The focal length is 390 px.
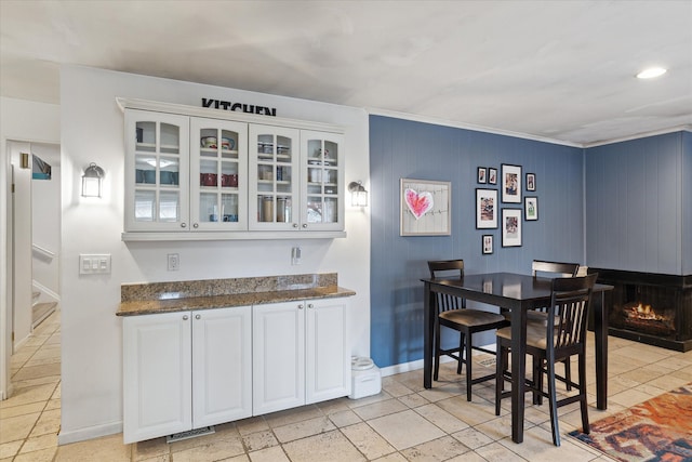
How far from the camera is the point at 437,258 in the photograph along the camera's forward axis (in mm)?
3979

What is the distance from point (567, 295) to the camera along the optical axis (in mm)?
2500

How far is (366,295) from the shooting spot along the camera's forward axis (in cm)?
356

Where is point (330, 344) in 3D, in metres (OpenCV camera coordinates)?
(-0.12, 0.86, 2.94)

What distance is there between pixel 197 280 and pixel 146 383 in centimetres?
76

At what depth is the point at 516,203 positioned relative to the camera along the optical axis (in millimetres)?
4586

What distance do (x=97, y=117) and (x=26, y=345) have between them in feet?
11.4

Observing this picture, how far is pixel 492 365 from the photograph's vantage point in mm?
3906

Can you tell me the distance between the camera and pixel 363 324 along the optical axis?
3557mm

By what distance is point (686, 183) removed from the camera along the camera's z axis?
438cm

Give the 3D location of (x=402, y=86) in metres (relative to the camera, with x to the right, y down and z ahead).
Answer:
(0.44, -1.13, 3.02)

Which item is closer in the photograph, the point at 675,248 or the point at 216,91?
the point at 216,91

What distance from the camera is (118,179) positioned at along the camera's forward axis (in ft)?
8.79

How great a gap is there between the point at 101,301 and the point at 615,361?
15.6 feet

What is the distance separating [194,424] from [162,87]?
7.71ft

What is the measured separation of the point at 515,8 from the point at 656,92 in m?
2.14

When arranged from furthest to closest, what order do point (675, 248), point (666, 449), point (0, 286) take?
point (675, 248) > point (0, 286) > point (666, 449)

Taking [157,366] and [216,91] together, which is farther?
[216,91]

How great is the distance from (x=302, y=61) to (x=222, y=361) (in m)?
2.07

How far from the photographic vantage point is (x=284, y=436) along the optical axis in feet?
8.55

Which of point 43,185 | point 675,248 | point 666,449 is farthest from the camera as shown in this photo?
point 43,185

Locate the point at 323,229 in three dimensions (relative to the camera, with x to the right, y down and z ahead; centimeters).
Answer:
(-18, -1, 309)

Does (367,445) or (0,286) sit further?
(0,286)
